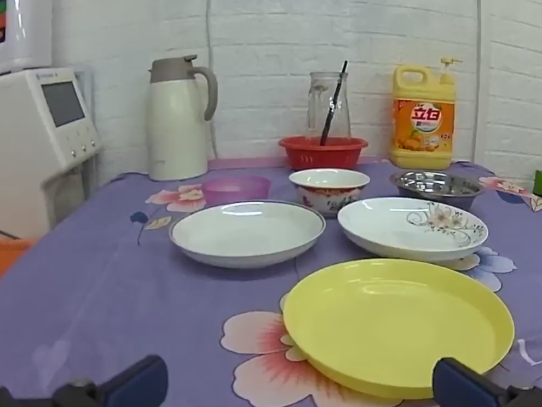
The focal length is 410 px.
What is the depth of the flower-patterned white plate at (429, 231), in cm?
47.3
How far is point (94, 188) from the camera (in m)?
0.906
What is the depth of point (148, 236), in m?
0.502
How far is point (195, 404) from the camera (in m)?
0.243
